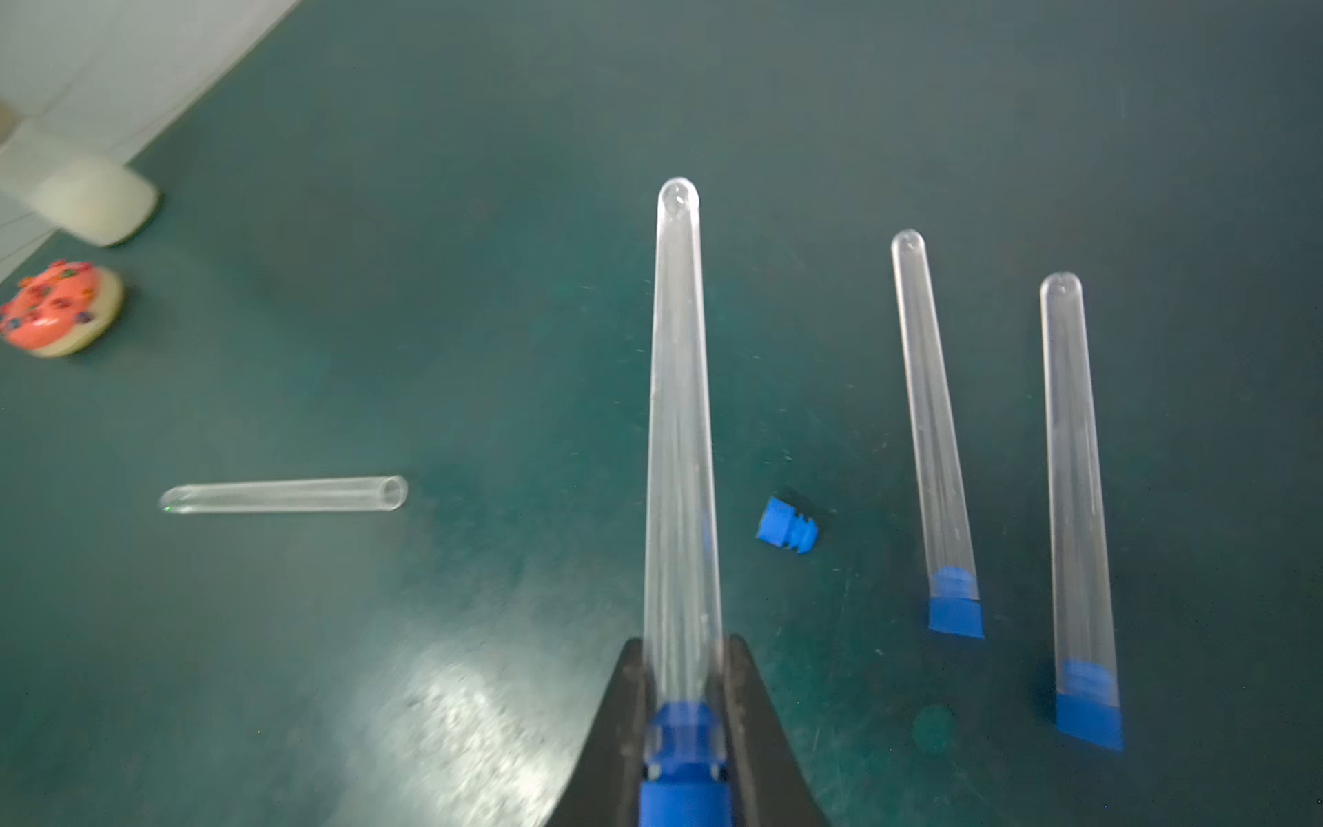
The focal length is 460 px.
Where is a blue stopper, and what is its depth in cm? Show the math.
Position in the image: (783, 526)
Edges: (763, 516), (816, 540)
Size in pixels = sqrt((816 - 763)^2 + (540 - 516)^2) = 58 px
Real size ≈ 2.2 cm
Distance from the camera = focal length * real size / size in pixels = 460 * 2.2 / 58 = 17.4 cm
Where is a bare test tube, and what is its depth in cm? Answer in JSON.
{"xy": [351, 492], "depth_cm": 24.3}
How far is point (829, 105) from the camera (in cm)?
26.9
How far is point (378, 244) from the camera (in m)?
0.31
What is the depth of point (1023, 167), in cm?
22.6
